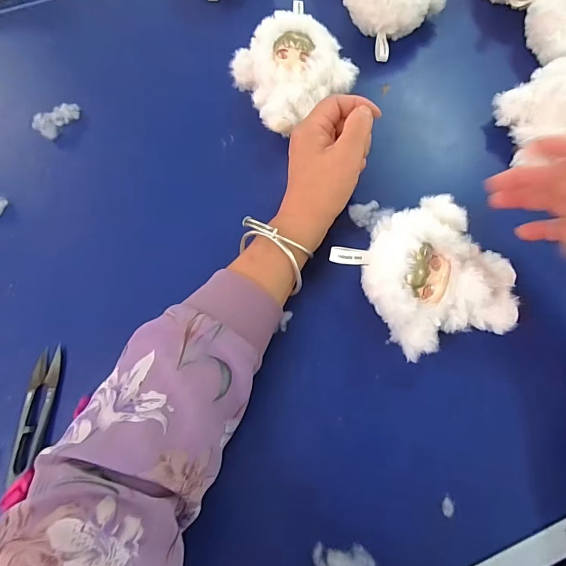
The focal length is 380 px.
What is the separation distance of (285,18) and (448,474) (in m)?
0.443

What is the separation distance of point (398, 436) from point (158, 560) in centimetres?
18.1

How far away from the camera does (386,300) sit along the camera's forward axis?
292 millimetres

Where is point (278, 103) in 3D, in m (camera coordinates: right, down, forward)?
(-0.002, -0.183, 0.371)

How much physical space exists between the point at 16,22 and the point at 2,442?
1.664 feet

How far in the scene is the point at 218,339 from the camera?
0.289 m

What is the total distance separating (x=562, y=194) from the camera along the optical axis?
0.820ft

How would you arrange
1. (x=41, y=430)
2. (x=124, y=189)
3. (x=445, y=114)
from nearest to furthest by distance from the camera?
(x=41, y=430) → (x=445, y=114) → (x=124, y=189)

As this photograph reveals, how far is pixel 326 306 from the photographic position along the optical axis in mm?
340

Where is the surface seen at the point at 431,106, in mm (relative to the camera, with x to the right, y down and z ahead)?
(171, -201, 399)

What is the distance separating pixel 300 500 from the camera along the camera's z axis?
0.320 metres

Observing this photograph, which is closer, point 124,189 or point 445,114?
point 445,114

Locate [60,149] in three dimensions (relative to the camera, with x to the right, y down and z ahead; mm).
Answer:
(-243, -152, 441)

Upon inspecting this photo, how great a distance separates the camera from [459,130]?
0.386 m

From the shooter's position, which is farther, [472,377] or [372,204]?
[372,204]

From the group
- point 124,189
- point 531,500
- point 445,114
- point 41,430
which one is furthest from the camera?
point 124,189

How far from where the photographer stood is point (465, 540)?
0.290 metres

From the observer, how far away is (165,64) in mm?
486

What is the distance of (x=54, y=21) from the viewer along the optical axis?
47.3cm

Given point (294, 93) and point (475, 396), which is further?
point (294, 93)

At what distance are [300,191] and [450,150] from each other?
0.629 ft

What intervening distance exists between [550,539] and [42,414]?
39.9cm

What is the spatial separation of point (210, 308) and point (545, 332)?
28.3 centimetres
